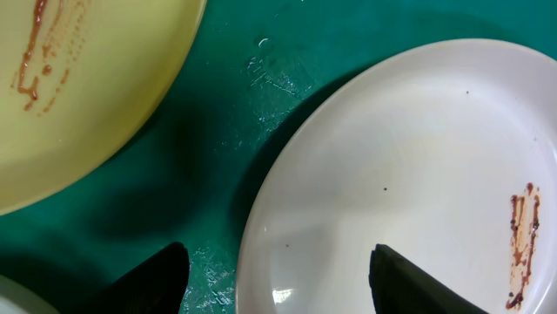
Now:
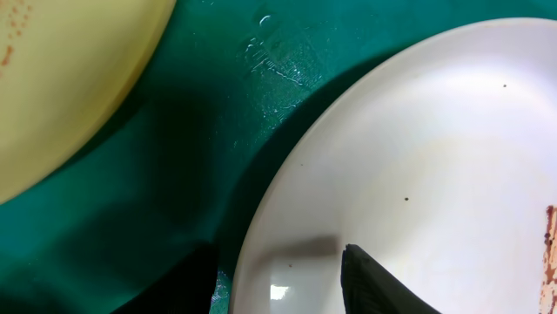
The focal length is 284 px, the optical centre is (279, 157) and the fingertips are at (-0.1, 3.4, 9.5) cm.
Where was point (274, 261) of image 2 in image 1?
[272, 243]
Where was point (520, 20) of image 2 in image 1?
[468, 40]
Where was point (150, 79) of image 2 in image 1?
[171, 93]
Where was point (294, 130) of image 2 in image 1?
[288, 130]
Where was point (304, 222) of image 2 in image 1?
[297, 208]
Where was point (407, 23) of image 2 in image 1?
[382, 42]
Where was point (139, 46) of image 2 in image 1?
[168, 67]
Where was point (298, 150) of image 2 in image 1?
[291, 147]
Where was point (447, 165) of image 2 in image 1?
[420, 160]
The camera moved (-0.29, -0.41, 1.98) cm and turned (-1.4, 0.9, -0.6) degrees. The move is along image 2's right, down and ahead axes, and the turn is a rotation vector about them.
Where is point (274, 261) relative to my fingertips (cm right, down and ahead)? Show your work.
In image 1: (272, 243)
Lens distortion: small
Without the rotation = (272, 243) rotated by (1.4, -0.9, 0.6) degrees = (267, 235)
Shift in y = 235 - 261 = -26 px
Pixels from centre = 235 - 157 = 78 px
Depth = (focal length * move down - pixels from centre * move ahead) / shift = (284 * (-0.41) - 78 * 1.98) / (-26) = (-116.44 - 154.44) / (-26) = -270.88 / (-26) = 10.4 cm
Right of the camera = (x - centre x) * depth / focal length = (274 - 279) * 10.4 / 284 = -0.2 cm
Down from the camera = (y - centre y) * depth / focal length = (261 - 157) * 10.4 / 284 = 3.8 cm
From the fingertips = (right, down, depth) - fingertips = (-0.2, 3.8, 10.4) - (-0.1, 3.4, 9.5) = (-0.1, 0.4, 0.9) cm
Is that point where the fingertips would close? maybe
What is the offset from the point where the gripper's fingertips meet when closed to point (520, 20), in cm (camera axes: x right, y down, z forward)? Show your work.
In image 1: (468, 40)
Lens distortion: small
Without the rotation = (468, 40) rotated by (1.4, -0.9, 0.6) degrees = (465, 35)
Shift in x = 465 - 520 = -55 px
Pixels from centre = 465 - 279 = 186 px
Depth = (focal length * move right - pixels from centre * move ahead) / shift = (284 * (-0.29) - 186 * 1.98) / (-55) = (-82.36 - 368.28) / (-55) = -450.64 / (-55) = 8.2 cm
Right of the camera = (x - centre x) * depth / focal length = (520 - 279) * 8.2 / 284 = 7.0 cm
Down from the camera = (y - centre y) * depth / focal length = (20 - 157) * 8.2 / 284 = -4.0 cm
From the fingertips = (right, down, depth) - fingertips = (7.0, -4.0, 8.2) - (-0.1, 3.4, 9.5) = (7.1, -7.4, -1.3) cm
Is that point where the fingertips would close? no
